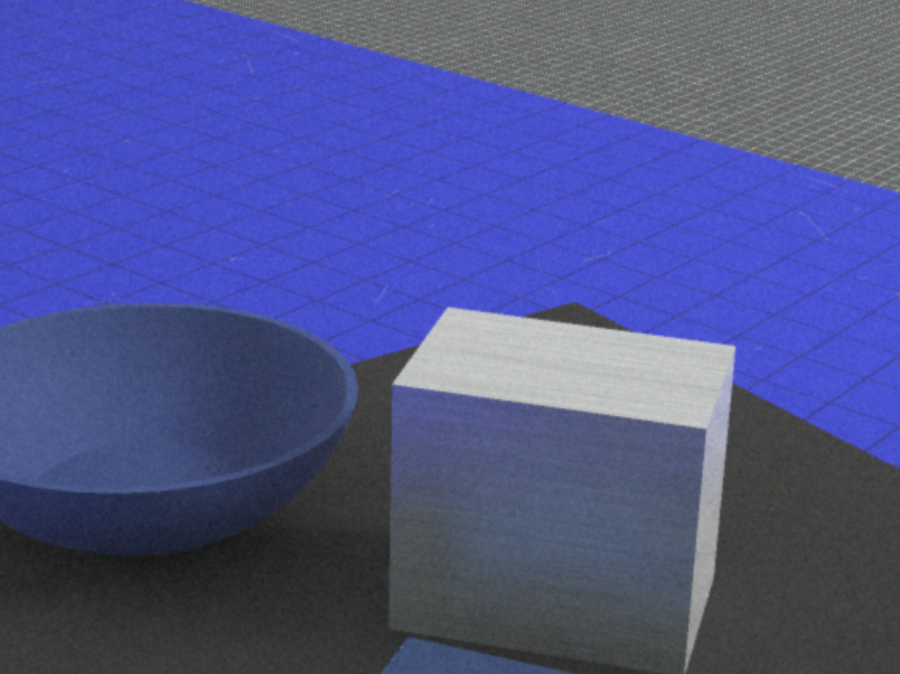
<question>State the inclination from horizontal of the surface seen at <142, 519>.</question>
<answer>approx. 64°</answer>
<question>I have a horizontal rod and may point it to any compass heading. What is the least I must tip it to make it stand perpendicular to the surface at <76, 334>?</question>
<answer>approx. 19°</answer>
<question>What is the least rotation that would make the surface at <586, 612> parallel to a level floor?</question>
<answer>approx. 90°</answer>
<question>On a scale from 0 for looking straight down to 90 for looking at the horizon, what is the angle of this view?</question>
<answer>approx. 66°</answer>
